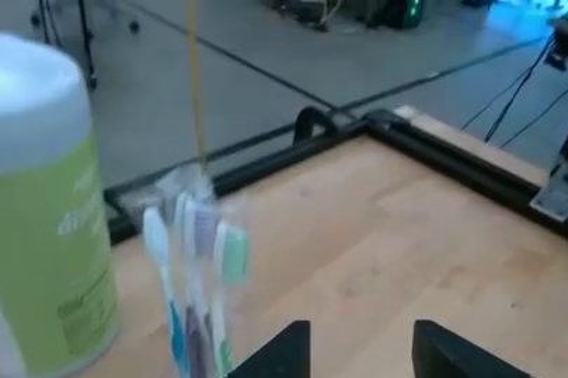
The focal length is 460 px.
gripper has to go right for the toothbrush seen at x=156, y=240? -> no
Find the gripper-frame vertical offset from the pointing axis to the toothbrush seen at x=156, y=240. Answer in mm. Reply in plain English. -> It's 23 mm down in the gripper's frame.
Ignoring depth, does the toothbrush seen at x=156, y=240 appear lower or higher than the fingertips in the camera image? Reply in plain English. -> In the camera image, the toothbrush seen at x=156, y=240 appears higher than the fingertips.
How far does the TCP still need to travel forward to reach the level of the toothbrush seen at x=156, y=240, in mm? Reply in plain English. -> Roughly 146 mm.
